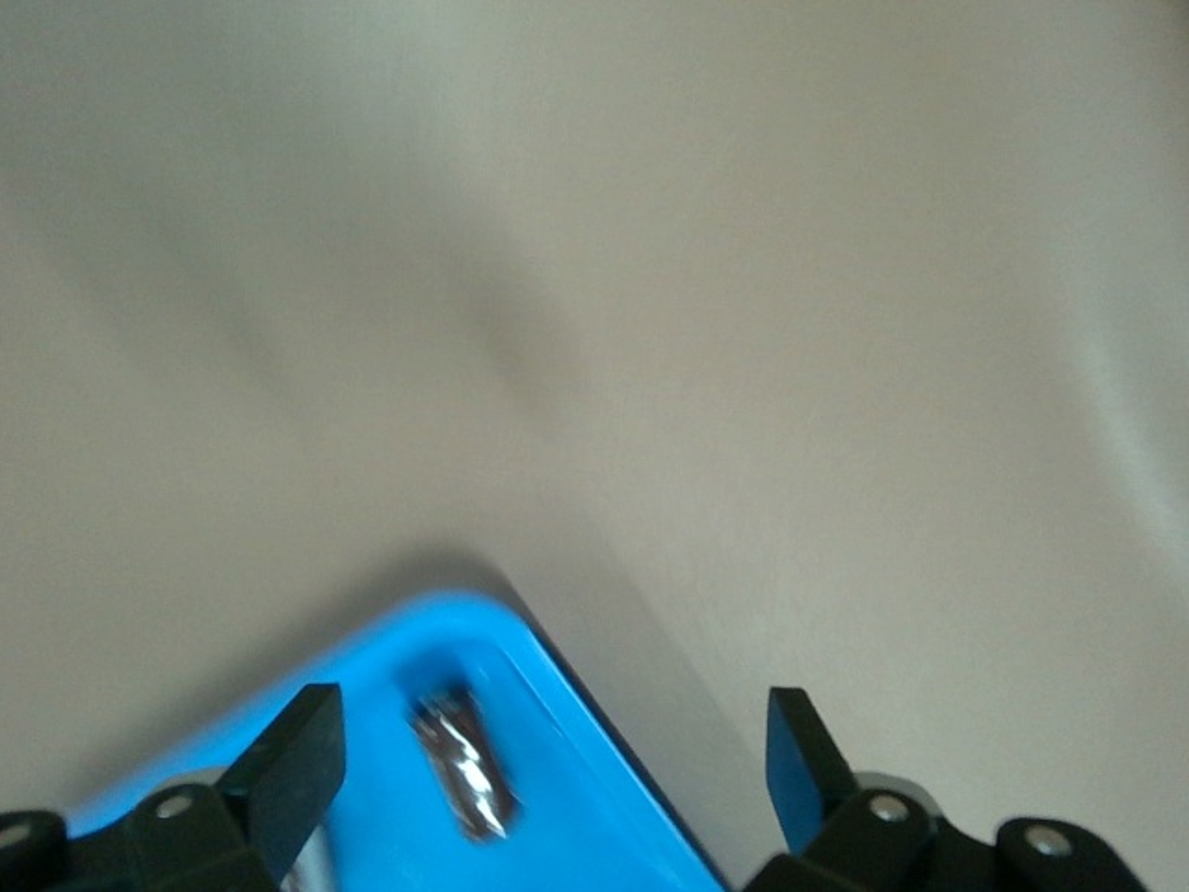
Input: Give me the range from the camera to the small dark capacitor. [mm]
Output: 303 millimetres
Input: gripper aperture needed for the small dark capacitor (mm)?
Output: 24 millimetres
